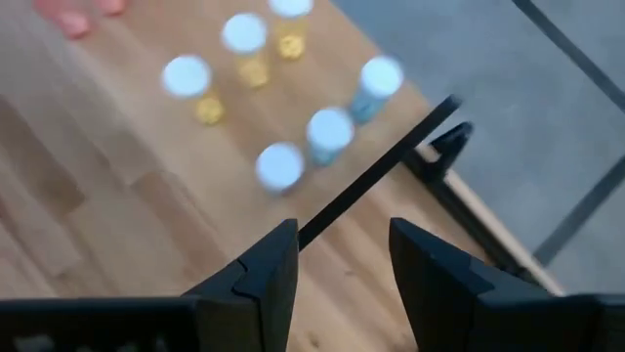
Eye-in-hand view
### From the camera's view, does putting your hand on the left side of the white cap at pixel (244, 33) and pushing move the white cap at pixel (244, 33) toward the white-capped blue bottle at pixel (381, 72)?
yes

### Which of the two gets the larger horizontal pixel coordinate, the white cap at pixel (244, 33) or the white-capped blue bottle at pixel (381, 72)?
the white-capped blue bottle

